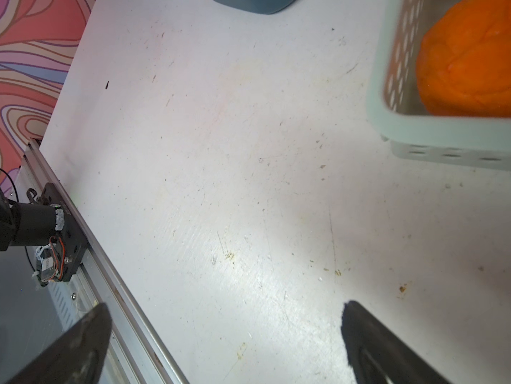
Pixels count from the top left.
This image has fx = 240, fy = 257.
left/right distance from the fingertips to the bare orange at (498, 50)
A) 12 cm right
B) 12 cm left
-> A
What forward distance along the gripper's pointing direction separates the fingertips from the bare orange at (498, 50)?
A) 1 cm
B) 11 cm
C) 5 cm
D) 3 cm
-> C
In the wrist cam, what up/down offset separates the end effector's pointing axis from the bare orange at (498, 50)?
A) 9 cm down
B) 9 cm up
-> B
